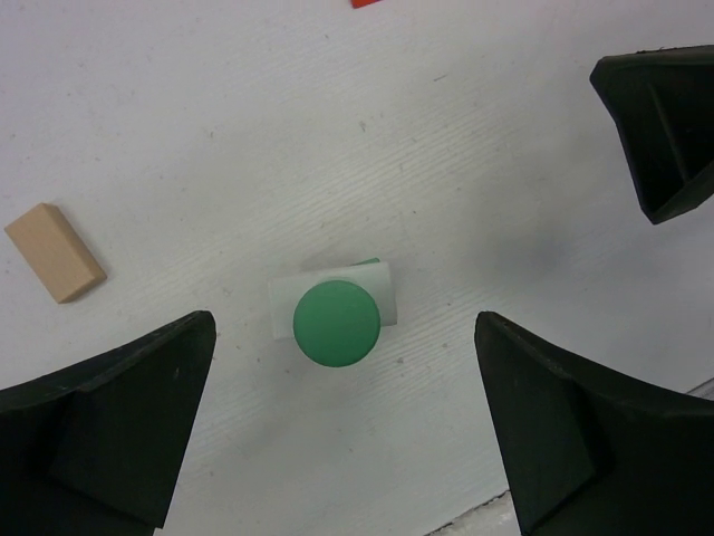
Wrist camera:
<question>If the wrist camera were aimed at the green round-ended block at x=336, y=321, which way should it pan to aim at the tan block at x=42, y=235, right or left?</question>
<answer>left</answer>
<question>If the green round-ended block at x=336, y=321 is ranked as more distant from the camera than the tan block at x=42, y=235, is that ranking correct or wrong?</question>
<answer>wrong</answer>
<question>A gripper starting at the camera moves straight at a fixed speed. Which of the tan block at x=42, y=235 or the green round-ended block at x=336, y=321 takes more time to reach?</question>
<answer>the tan block</answer>
<question>If a person described the green round-ended block at x=336, y=321 as being to the left of the tan block at x=42, y=235 here, did they get it right?</question>
<answer>no</answer>
